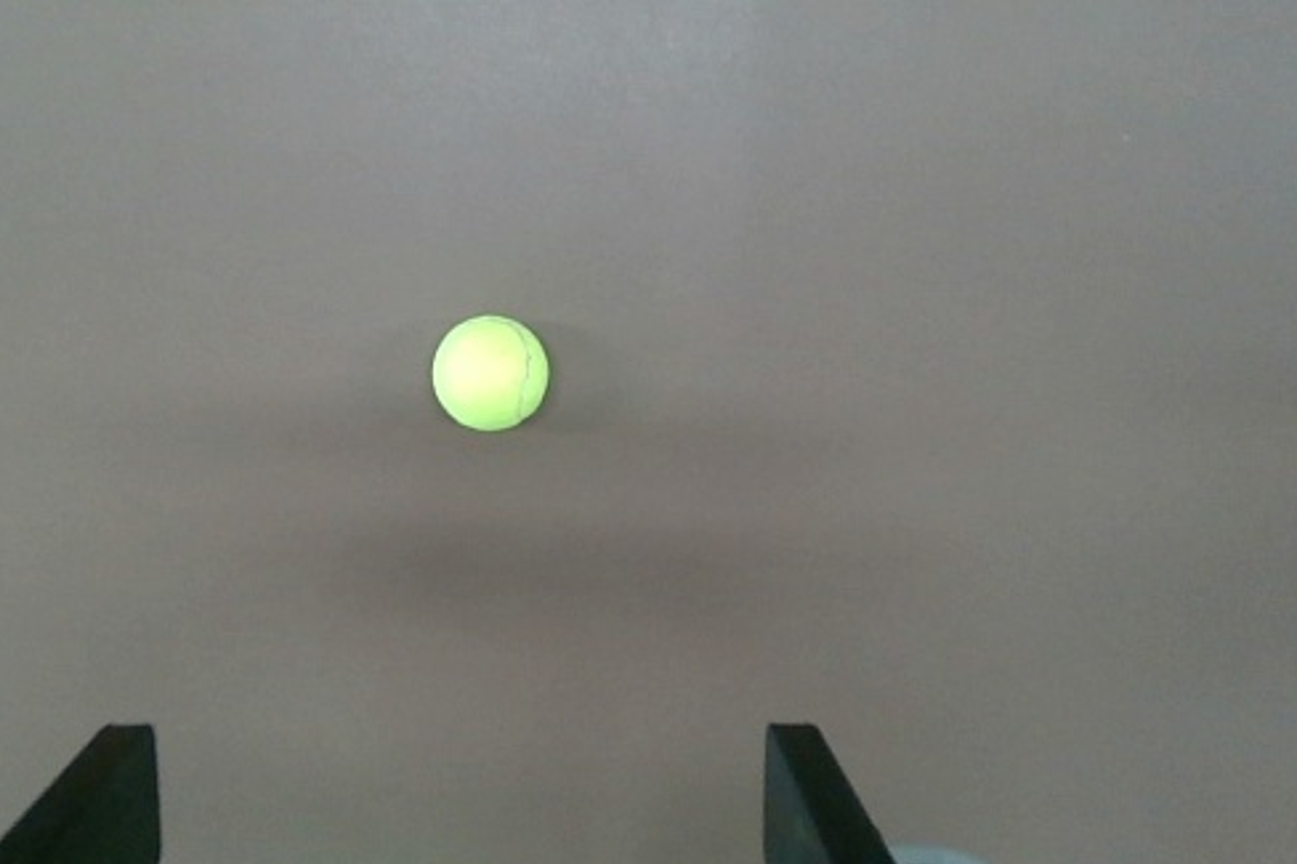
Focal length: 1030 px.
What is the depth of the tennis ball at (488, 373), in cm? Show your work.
Actual size ≈ 6.6 cm
Endpoints: (431, 373), (548, 373)
Apparent size = 548 - 431 = 117 px
Depth = focal length × actual size / apparent size = 1030 × 6.6 / 117 = 58.1 cm
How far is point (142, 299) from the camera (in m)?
0.63
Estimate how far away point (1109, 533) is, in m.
0.64
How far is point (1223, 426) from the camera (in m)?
0.63
